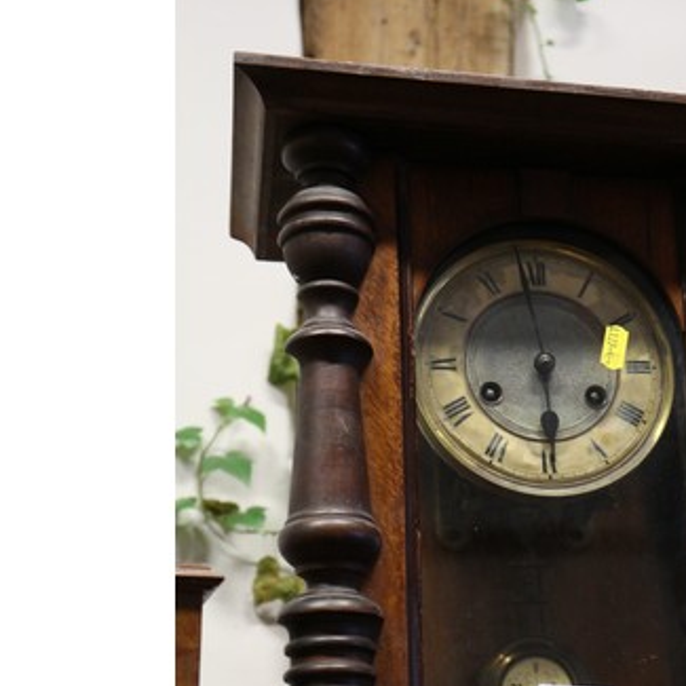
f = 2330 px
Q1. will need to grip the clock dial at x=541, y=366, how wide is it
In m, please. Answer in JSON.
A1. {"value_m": 0.14}

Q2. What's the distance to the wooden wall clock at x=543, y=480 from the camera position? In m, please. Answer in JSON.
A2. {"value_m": 1.25}

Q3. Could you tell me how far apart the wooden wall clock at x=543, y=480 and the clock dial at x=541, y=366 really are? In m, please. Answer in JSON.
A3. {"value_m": 0.06}

